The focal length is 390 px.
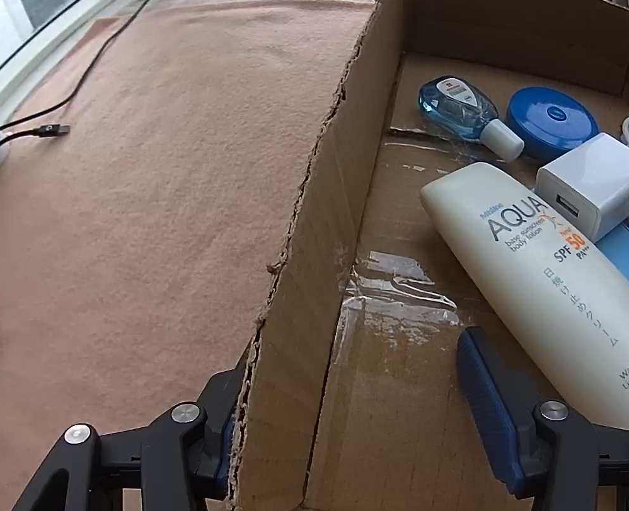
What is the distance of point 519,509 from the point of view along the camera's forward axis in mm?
90

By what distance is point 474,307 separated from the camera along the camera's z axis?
12.6 cm

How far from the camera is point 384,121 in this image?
176mm

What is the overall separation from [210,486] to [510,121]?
0.178 metres

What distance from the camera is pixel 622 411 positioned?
75mm

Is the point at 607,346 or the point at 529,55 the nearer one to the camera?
the point at 607,346

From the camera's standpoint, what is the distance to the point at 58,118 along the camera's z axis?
235 mm

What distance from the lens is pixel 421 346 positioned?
12.1cm

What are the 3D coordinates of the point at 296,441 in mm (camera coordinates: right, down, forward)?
(-6, 50, 96)

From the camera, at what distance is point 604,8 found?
133mm

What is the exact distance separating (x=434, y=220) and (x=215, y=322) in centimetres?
9.3

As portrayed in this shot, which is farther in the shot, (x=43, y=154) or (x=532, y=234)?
(x=43, y=154)

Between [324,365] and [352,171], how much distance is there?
0.211 ft

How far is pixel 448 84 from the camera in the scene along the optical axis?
15.7 cm

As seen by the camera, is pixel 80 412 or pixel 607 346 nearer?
pixel 607 346

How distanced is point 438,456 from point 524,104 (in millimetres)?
153

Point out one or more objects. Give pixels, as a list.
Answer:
- cardboard box (311, 170)

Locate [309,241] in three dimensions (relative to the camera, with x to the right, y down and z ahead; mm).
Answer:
(-1, -3, 96)
